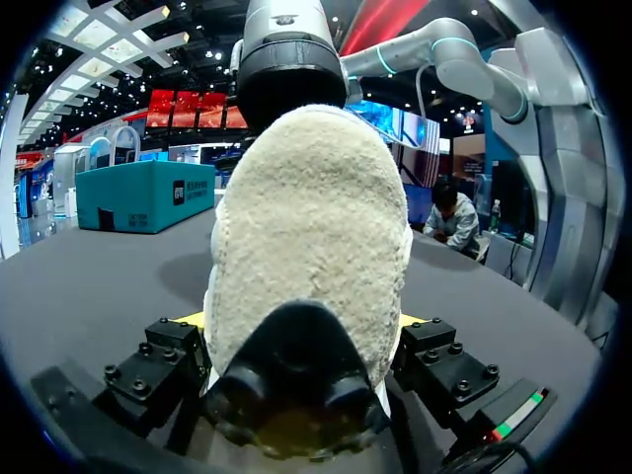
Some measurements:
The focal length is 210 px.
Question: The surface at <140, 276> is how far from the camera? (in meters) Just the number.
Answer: 0.174

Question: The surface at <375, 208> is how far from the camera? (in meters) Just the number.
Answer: 0.060

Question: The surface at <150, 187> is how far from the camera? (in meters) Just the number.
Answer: 0.292

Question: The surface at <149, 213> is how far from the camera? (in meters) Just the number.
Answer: 0.305

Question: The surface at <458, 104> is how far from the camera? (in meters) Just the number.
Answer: 3.031

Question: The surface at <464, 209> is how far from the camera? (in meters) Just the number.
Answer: 1.250

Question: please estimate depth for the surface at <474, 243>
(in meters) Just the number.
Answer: 1.276

